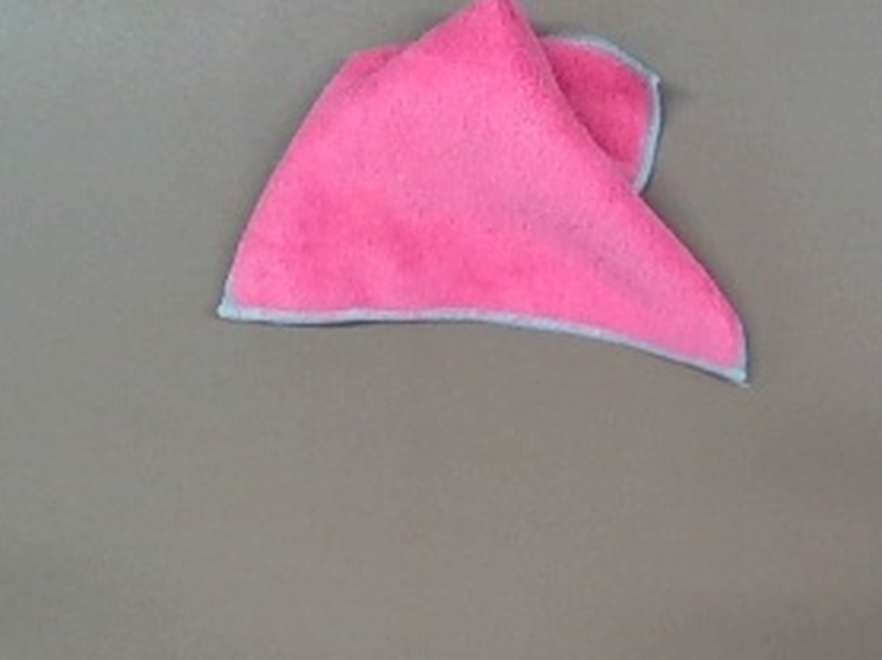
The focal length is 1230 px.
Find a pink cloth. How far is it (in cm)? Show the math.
Position in the image: (461, 179)
Edges: (485, 320), (522, 14)
Apparent size = √((522 − 485)² + (320 − 14)²) = 308 px
Real size ≈ 12.6 cm
Distance = focal length × real size / apparent size = 1230 × 12.6 / 308 = 50.3 cm
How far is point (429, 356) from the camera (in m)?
0.541
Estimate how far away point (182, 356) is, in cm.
53.9
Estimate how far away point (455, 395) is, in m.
0.546
